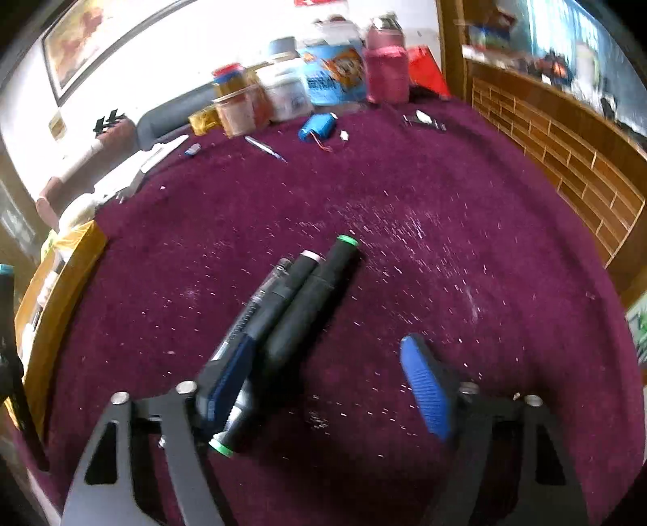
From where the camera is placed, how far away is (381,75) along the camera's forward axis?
0.308 m

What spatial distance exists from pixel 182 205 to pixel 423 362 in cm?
30.0

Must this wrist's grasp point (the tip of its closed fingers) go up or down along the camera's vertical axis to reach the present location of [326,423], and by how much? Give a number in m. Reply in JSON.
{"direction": "down", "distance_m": 0.038}

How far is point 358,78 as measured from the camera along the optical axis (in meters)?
0.297

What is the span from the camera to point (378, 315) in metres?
0.139

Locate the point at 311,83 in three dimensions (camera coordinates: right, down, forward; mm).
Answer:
(-20, -303, 310)

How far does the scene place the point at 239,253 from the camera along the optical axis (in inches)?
7.49

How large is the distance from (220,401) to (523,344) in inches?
6.17

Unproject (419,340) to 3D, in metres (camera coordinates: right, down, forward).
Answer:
(0.043, 0.030, 0.104)

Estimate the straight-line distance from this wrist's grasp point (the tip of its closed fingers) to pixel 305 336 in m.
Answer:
0.015

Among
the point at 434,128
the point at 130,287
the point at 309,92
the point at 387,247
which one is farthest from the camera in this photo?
the point at 309,92

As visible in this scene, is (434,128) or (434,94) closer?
(434,128)

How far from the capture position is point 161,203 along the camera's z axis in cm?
28.2

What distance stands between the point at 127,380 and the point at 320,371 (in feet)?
0.500

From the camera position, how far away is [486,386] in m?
0.101

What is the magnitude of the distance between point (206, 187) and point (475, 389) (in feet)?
1.075

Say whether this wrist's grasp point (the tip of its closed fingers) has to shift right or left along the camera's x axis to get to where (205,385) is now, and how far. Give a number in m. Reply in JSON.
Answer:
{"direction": "left", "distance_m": 0.041}

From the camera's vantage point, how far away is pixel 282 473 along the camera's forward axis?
0.093 m

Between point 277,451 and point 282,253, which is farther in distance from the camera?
point 282,253

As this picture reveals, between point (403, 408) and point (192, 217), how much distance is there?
10.20 inches

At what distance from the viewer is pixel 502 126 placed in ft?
2.288

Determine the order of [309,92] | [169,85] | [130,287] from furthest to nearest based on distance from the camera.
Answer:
[169,85], [309,92], [130,287]

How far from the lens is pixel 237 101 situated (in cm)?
31.9

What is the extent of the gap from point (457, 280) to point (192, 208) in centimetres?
27.3

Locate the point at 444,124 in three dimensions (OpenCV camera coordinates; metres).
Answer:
(0.170, -0.210, 0.276)

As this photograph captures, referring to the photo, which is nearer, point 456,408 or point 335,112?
point 456,408

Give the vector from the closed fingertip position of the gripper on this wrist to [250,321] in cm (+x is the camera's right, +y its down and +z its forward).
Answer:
(-4.3, -0.9, 0.5)
